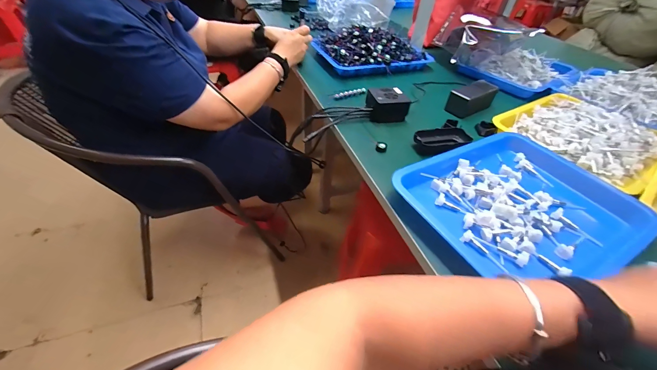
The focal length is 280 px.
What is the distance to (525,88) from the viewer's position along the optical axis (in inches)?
28.38

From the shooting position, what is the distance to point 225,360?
0.157 m

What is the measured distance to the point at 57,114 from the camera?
1.976 ft

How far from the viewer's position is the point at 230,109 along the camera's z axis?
2.136 feet

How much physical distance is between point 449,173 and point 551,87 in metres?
0.534

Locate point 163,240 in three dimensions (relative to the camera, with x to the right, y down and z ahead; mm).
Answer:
(-730, 246, 1218)

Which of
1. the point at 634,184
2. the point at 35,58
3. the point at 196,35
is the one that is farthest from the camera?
the point at 196,35

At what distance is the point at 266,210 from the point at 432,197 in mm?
732

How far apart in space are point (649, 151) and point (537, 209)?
0.315 meters

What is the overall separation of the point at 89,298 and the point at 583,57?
9.342 feet

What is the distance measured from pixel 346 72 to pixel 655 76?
772 mm

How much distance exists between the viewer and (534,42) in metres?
1.833

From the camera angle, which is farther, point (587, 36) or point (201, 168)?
point (587, 36)

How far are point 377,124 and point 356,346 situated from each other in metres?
0.501

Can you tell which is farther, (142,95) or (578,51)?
(578,51)

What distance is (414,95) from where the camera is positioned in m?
0.696

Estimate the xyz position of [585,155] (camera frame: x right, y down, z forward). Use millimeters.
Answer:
(459, -52, 494)

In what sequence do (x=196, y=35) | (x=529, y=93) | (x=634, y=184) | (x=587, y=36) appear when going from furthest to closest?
(x=587, y=36) → (x=196, y=35) → (x=529, y=93) → (x=634, y=184)

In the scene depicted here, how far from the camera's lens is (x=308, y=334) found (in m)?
0.176

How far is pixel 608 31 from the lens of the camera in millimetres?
1497

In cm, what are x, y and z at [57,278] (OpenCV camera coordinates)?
(-122.2, 42.2, 124.5)

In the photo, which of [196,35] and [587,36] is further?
[587,36]

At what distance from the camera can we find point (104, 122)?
0.635m
